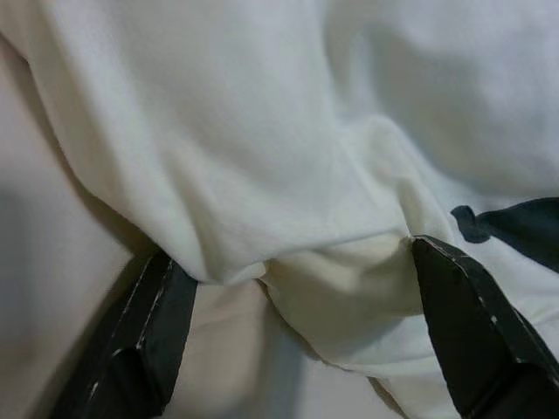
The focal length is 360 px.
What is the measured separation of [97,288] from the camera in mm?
81

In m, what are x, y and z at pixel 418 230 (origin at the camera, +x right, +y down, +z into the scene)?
(0.045, 0.007, 0.117)

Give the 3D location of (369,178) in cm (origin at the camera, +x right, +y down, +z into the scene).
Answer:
(2.8, -0.9, 11.1)

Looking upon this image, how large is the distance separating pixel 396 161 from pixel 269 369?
3.33 inches

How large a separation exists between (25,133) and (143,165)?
2.5 centimetres

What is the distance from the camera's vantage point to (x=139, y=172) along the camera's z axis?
7.0 centimetres

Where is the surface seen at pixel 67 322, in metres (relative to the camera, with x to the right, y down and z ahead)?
(-0.047, 0.025, 0.077)

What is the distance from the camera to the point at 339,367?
5.62 inches

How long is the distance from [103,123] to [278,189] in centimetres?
3.7

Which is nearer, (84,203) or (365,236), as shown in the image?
(84,203)

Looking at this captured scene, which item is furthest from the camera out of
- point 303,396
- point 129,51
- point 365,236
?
point 303,396

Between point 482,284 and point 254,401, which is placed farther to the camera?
point 254,401

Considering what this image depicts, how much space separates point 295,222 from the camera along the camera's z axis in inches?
3.31

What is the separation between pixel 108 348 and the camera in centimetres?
6.3

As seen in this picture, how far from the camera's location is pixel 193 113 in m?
0.069

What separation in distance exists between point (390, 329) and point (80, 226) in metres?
0.099

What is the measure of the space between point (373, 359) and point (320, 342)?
2.1cm

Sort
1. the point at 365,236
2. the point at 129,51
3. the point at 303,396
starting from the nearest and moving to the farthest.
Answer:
the point at 129,51, the point at 365,236, the point at 303,396

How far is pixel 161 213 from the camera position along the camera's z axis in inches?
2.88

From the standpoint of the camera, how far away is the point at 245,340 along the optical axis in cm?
12.0

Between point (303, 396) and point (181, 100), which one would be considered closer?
point (181, 100)

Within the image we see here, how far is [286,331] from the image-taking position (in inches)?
5.25
